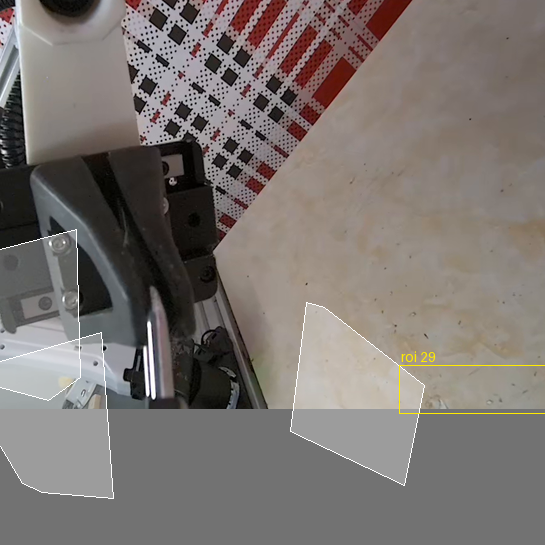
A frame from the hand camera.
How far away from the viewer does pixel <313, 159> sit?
~635 millimetres
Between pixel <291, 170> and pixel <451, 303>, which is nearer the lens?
Pixel <451, 303>
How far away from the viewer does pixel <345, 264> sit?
~498 millimetres
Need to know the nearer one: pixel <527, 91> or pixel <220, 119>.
Pixel <527, 91>
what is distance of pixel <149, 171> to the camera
~140 millimetres
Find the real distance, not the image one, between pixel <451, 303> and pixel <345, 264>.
~123 millimetres
